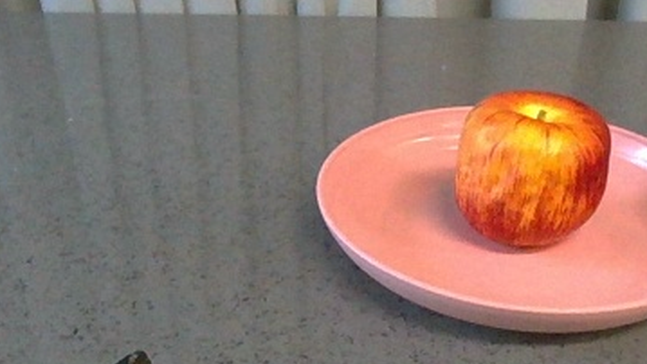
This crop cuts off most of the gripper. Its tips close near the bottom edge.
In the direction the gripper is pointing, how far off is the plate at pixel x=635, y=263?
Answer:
About 19.3 centimeters, forward only.
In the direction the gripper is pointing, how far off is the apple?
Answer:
About 18.9 centimeters, forward only.
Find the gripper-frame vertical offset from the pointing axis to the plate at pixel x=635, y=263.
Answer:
The gripper should go 11.5 centimeters down.
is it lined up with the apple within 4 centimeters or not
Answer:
No
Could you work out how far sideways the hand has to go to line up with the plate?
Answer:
10.7 centimeters right, approximately.
